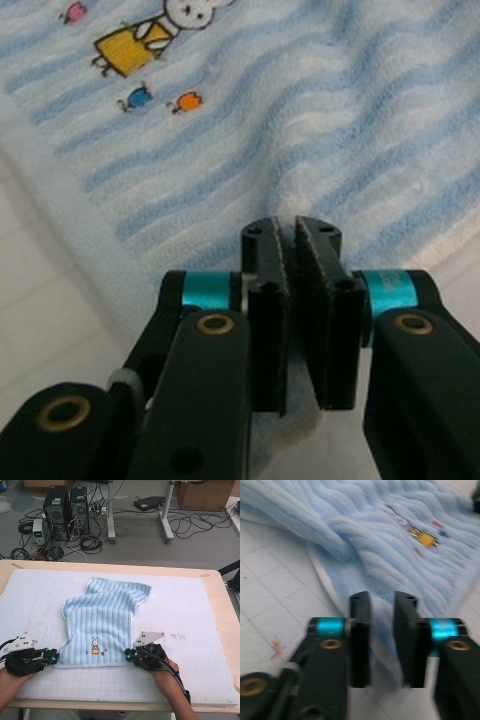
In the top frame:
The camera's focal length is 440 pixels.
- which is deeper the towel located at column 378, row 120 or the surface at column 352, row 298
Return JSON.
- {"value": "towel located at column 378, row 120"}
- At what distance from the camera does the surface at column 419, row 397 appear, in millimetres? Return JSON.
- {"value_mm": 54}
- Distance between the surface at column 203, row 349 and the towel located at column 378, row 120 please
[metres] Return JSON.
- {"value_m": 0.102}
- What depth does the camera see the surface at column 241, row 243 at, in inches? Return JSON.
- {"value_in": 4.0}
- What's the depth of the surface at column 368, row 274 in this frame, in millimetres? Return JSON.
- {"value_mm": 82}
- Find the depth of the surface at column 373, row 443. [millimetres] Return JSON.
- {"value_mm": 72}
